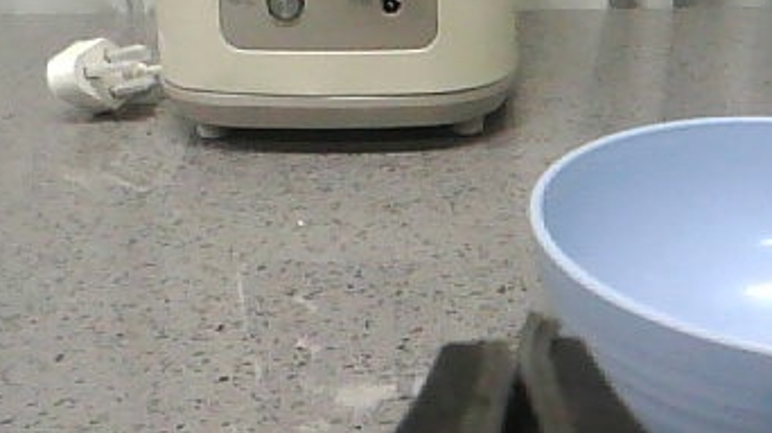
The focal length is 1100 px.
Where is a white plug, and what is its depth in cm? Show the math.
Position in the image: (98, 73)
Edge pixels: (102, 39), (102, 111)
Span in pixels = 111 − 39 = 72 px
True span ≈ 3.2 cm
Depth = focal length × true span ÷ span in pixels = 1100 × 3.2 ÷ 72 = 48.9 cm
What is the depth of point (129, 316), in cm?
32.6
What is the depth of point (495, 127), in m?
0.482
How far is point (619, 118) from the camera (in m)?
0.495
